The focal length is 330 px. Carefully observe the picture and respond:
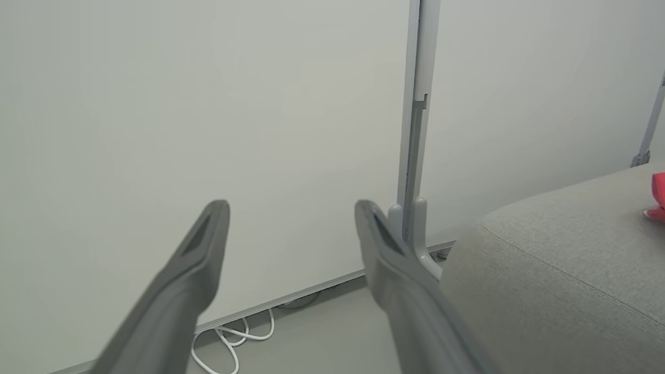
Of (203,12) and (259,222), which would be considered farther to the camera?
(259,222)

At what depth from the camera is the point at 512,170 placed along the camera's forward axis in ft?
3.352

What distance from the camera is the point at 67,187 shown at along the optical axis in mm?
483

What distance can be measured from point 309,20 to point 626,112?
1269 mm

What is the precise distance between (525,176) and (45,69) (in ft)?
3.947

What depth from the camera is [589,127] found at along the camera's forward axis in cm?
114.3

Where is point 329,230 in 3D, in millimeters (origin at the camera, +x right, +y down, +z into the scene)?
(-7, 100, 767)

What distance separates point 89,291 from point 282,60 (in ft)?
1.795

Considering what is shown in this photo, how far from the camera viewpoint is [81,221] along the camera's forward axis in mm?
508

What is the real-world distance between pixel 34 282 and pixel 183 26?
0.497 metres

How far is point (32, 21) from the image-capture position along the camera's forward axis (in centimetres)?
40.1

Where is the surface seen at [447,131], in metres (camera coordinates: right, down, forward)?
(0.284, -0.138, 0.842)

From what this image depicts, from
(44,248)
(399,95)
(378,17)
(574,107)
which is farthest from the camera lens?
(574,107)

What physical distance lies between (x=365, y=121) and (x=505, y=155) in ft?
1.640

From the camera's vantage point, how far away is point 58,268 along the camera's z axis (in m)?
0.513

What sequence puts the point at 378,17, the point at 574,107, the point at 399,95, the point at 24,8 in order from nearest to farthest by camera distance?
the point at 24,8
the point at 378,17
the point at 399,95
the point at 574,107

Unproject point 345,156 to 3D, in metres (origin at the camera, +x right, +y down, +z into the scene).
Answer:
(0.029, -0.067, 0.721)

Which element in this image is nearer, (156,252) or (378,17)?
(156,252)

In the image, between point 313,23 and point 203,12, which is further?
point 313,23

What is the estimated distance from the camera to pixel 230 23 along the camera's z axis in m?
0.527

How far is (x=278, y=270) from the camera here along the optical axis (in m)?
0.734

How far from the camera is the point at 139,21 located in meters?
0.464

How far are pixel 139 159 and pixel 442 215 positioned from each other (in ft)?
2.520
